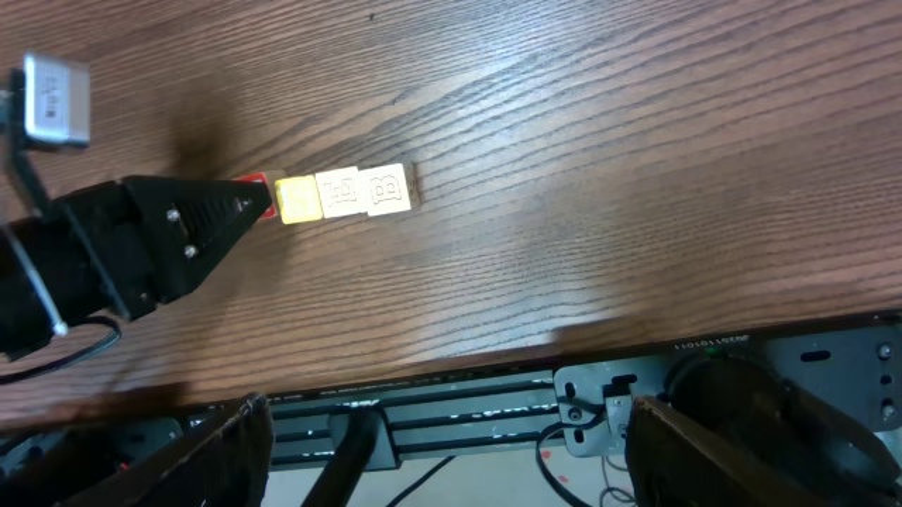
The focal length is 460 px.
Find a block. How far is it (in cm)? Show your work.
Position in the image: (386, 183)
Endpoints: (383, 167), (391, 213)
Size in the image = √((391 − 383)² + (213 − 167)²) = 47 px
Physical size ≈ 3.0 cm
Distance from the camera = focal length × physical size ÷ size in the image = 460 × 3.0 ÷ 47 = 29.4 cm
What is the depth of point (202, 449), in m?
0.07
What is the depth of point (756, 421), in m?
0.18
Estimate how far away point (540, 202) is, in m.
0.31
